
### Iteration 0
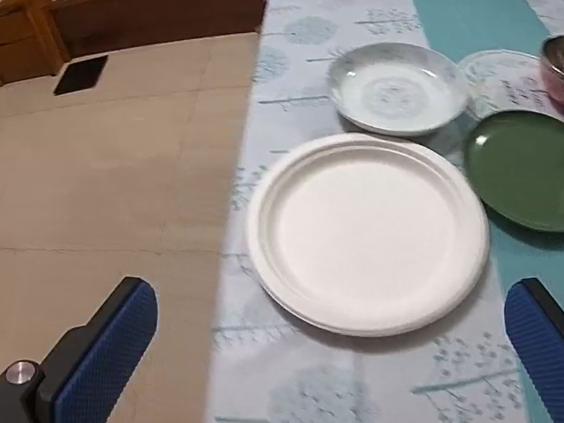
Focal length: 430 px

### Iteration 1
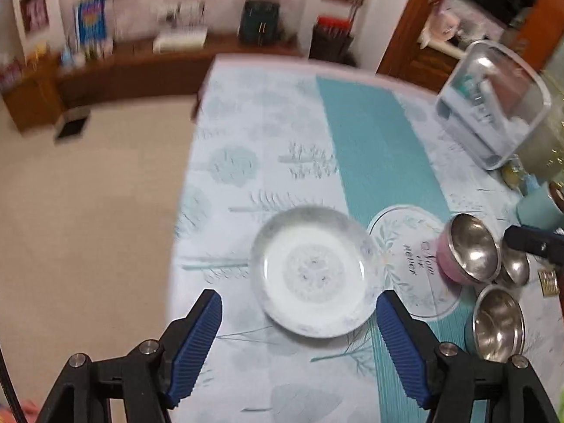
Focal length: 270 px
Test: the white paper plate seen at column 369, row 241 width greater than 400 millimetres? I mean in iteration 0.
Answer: no
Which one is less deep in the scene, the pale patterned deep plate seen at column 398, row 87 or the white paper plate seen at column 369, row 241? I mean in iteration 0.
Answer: the white paper plate
